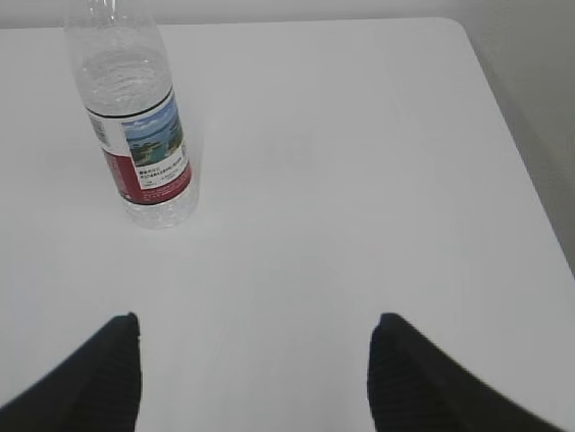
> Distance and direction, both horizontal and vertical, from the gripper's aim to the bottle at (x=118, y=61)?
left 7.9 centimeters / up 3.7 centimeters
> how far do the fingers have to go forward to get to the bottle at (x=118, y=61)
23.4 centimeters
